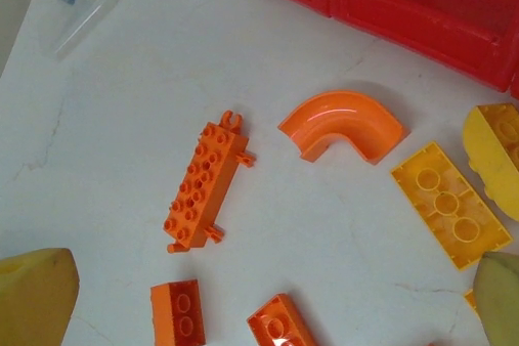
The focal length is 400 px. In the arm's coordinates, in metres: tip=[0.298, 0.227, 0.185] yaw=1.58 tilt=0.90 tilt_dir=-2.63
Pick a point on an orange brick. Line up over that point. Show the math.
Orange brick: pixel (175, 300)
Spot straight below the gripper: (426, 257)
Error right in the picture ≈ -0.173 m
Error up in the picture ≈ -0.033 m
Picture right, in the arm's axes = (cos(yaw), sin(yaw)) = (cos(1.58), sin(1.58)) = (-0.009, 1.000)
Picture up, in the arm's axes = (-sin(yaw), cos(yaw)) = (-1.000, -0.009)
Move = error right × picture right + error up × picture up = -0.173 × (-0.009, 1.000) + (-0.033) × (-1.000, -0.009) = (0.035, -0.173) m
Target = tip + move = (0.298, 0.227) + (0.035, -0.173) = (0.333, 0.054) m
Distance to move = √(0.035² + (-0.173)²) = 0.177 m
Lined up already (within 0.02 m)? 0.177 ≥ 0.02, so no
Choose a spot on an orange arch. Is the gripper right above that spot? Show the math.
Orange arch: pixel (341, 115)
Spot straight below the gripper: (426, 257)
Error right in the picture ≈ -0.043 m
Error up in the picture ≈ 0.090 m
Picture right, in the arm's axes = (cos(yaw), sin(yaw)) = (cos(1.58), sin(1.58)) = (-0.009, 1.000)
Picture up, in the arm's axes = (-sin(yaw), cos(yaw)) = (-1.000, -0.009)
Move = error right × picture right + error up × picture up = -0.043 × (-0.009, 1.000) + 0.090 × (-1.000, -0.009) = (-0.090, -0.044) m
Target = tip + move = (0.298, 0.227) + (-0.090, -0.044) = (0.208, 0.183) m
Distance to move = √((-0.090)² + (-0.044)²) = 0.100 m
Lined up (within 0.02 m)? 0.100 ≥ 0.02, so no
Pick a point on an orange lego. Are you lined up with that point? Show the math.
Orange lego: pixel (218, 156)
Spot straight below the gripper: (426, 257)
Error right in the picture ≈ -0.141 m
Error up in the picture ≈ 0.071 m
Picture right, in the arm's axes = (cos(yaw), sin(yaw)) = (cos(1.58), sin(1.58)) = (-0.009, 1.000)
Picture up, in the arm's axes = (-sin(yaw), cos(yaw)) = (-1.000, -0.009)
Move = error right × picture right + error up × picture up = -0.141 × (-0.009, 1.000) + 0.071 × (-1.000, -0.009) = (-0.070, -0.142) m
Target = tip + move = (0.298, 0.227) + (-0.070, -0.142) = (0.228, 0.085) m
Distance to move = √((-0.070)² + (-0.142)²) = 0.158 m
Lined up (within 0.02 m)? 0.158 ≥ 0.02, so no
